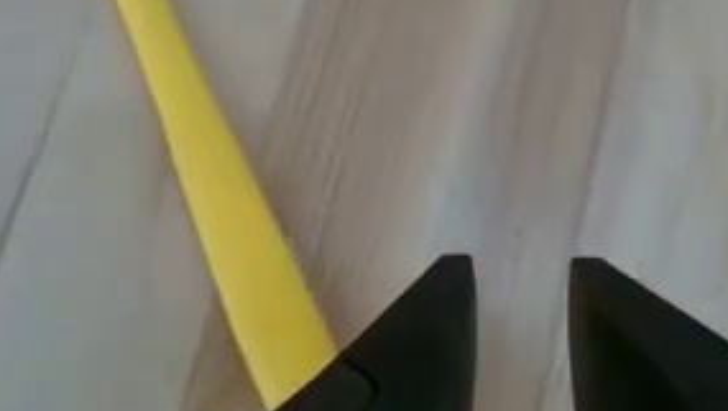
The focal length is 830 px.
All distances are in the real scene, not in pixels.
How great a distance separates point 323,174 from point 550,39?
6.5 cm

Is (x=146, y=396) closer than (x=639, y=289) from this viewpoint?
No

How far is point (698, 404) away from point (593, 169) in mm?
138

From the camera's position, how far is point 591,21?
0.201 m

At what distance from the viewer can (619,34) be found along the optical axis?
0.201 metres

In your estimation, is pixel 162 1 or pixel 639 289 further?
pixel 162 1

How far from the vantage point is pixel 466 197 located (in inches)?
7.61

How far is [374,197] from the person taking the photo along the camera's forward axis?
0.627ft

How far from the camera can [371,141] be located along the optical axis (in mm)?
193

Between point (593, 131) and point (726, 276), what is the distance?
4.8 cm

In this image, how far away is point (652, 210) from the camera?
19.8 cm

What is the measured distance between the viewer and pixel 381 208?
0.627 feet

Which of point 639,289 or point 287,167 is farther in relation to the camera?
point 287,167

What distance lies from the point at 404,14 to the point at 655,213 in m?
0.077

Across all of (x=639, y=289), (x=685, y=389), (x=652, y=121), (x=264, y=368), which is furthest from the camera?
(x=652, y=121)

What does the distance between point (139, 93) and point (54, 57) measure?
0.064ft

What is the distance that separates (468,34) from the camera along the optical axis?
0.197 metres

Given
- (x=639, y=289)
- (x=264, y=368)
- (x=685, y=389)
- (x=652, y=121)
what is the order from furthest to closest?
(x=652, y=121), (x=264, y=368), (x=639, y=289), (x=685, y=389)

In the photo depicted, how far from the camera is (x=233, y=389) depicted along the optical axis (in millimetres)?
184

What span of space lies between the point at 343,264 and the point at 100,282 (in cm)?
5.1

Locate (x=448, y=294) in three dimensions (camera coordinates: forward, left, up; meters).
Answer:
(0.090, -0.009, -0.009)

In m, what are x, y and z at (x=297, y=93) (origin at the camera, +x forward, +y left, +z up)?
(0.192, 0.015, 0.026)

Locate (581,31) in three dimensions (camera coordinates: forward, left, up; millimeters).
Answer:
(200, -54, 43)
